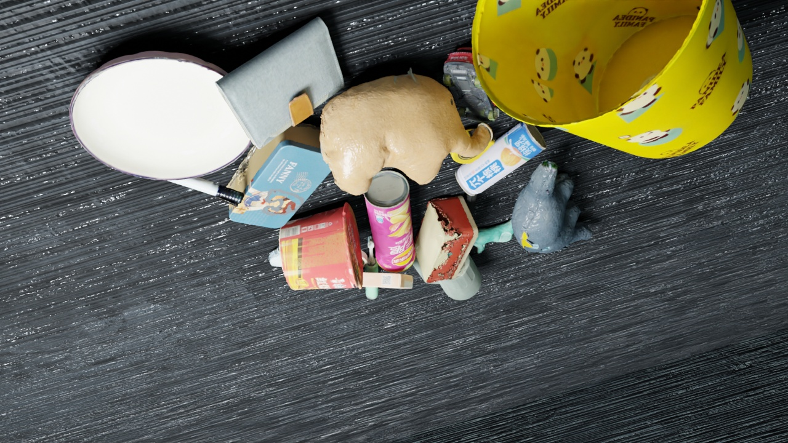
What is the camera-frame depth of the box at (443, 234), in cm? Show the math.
Opposite edges: (460, 195), (432, 283)
True size across the view ≈ 16.2 cm
Size in the image = √((460 − 432)² + (283 − 195)²) = 92 px
Focal length ≈ 560 px
Depth = focal length × true size ÷ size in the image = 560 × 16.2 ÷ 92 = 98.6 cm
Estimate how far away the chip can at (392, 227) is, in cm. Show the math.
Opposite edges: (385, 170), (393, 272)
True size across the view ≈ 16.7 cm
Size in the image = √((393 − 385)² + (272 − 170)²) = 102 px
Depth = focal length × true size ÷ size in the image = 560 × 16.7 ÷ 102 = 91.7 cm
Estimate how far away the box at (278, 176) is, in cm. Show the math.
Opposite edges: (316, 128), (235, 222)
True size across the view ≈ 16.5 cm
Size in the image = √((316 − 235)² + (222 − 128)²) = 124 px
Depth = focal length × true size ÷ size in the image = 560 × 16.5 ÷ 124 = 74.5 cm
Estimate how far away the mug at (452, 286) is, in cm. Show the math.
Opposite edges: (420, 276), (479, 271)
True size across the view ≈ 11.9 cm
Size in the image = √((479 − 420)² + (276 − 271)²) = 59 px
Depth = focal length × true size ÷ size in the image = 560 × 11.9 ÷ 59 = 112.9 cm
